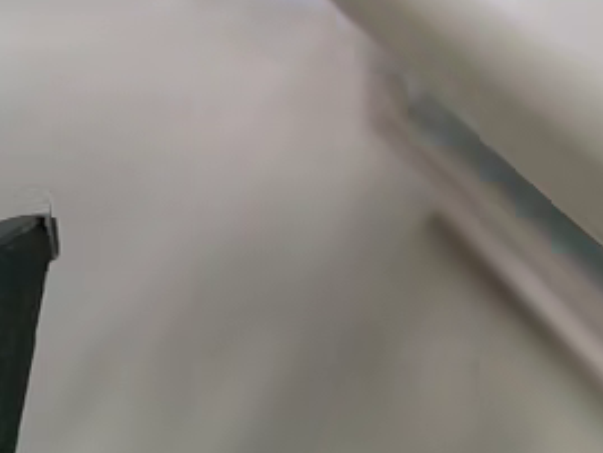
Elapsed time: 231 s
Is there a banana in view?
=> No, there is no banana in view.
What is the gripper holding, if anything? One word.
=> Nothing
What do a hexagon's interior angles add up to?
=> The interior angles of a hexagon add up to 720 degrees.
Calculate the distance from the point at (588, 214) to the spot at (536, 95).
=> Around 1.6 centimeters
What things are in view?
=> A dark gripper finger at the left edge, a blurry pale object with a grey-blue strip at the right, and a plain pale surface.
The spot at (536, 95) is less than 24 centimeters from camera, true? Reply YES or NO.
=> YES
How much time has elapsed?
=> 231 seconds
